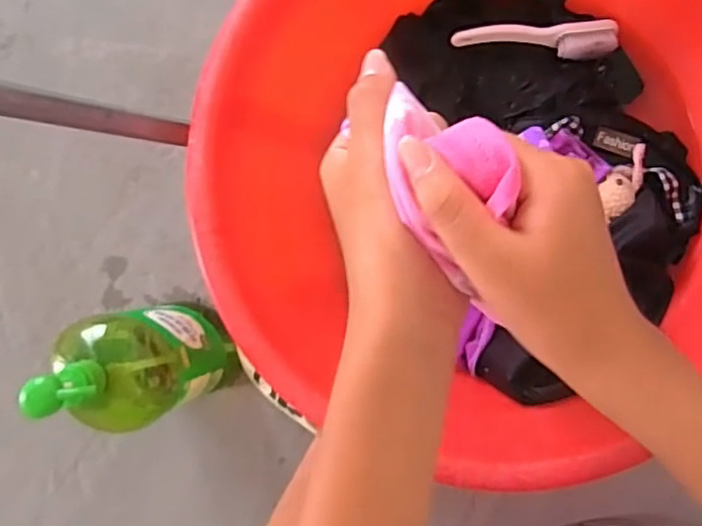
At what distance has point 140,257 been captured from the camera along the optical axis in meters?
0.837

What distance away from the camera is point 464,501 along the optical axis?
74.6 cm

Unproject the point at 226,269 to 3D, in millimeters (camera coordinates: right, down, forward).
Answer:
(-110, 2, 631)

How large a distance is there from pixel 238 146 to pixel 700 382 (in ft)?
1.637

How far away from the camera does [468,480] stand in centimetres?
56.7

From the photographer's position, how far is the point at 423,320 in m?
0.250

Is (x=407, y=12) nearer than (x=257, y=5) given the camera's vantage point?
No

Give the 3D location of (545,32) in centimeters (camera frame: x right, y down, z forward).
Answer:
(22.2, -26.5, 67.8)

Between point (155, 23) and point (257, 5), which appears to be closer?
point (257, 5)

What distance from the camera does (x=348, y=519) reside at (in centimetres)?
24.6

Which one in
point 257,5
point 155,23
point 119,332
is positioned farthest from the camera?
point 155,23

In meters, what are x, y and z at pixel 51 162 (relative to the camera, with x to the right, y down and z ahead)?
(-0.362, -0.132, 0.870)

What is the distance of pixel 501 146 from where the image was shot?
221 millimetres

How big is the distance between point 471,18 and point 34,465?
730 mm

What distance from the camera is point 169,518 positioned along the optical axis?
2.840 feet

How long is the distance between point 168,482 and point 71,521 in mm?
110

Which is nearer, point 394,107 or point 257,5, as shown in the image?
point 394,107

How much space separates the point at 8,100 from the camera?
1.729 feet

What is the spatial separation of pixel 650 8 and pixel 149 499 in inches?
31.93

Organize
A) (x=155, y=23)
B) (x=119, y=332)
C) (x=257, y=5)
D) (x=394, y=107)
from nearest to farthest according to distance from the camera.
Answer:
(x=394, y=107)
(x=257, y=5)
(x=119, y=332)
(x=155, y=23)

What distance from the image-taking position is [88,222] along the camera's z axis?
85.8 centimetres

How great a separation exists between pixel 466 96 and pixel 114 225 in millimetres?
455

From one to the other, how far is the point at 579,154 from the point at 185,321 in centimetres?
46.1
